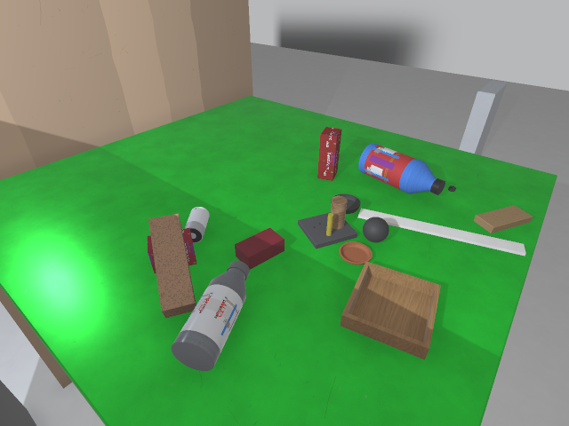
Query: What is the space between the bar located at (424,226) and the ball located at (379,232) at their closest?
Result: 0.033 metres
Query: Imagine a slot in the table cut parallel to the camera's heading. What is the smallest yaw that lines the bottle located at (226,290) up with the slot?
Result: 15 deg
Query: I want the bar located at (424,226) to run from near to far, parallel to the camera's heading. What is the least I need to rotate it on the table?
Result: 68 deg
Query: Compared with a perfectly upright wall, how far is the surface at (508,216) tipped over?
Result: 90 deg
